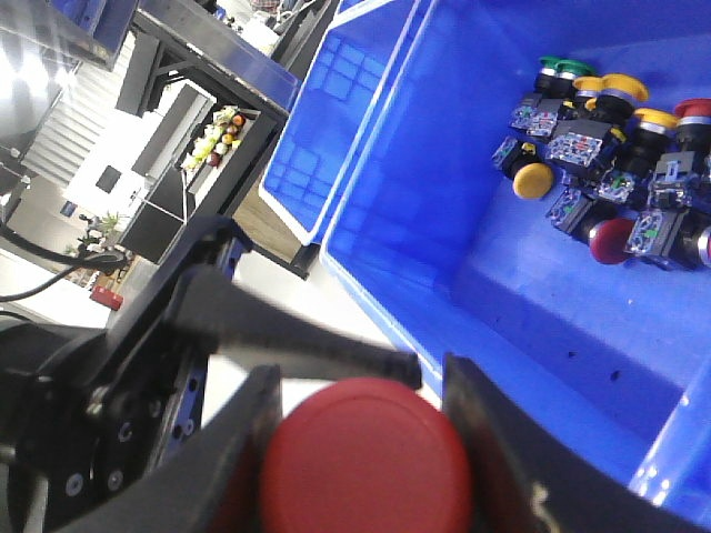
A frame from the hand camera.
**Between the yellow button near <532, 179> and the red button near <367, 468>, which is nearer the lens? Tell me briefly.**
The red button sits closer.

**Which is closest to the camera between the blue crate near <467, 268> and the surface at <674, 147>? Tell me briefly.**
The surface at <674, 147> is nearer the lens.

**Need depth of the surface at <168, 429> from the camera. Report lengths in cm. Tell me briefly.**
Somewhere near 16.9 centimeters.

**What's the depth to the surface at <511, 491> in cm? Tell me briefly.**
Roughly 7.2 centimeters.

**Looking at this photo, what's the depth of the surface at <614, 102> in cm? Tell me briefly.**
About 44.7 centimeters from the camera.

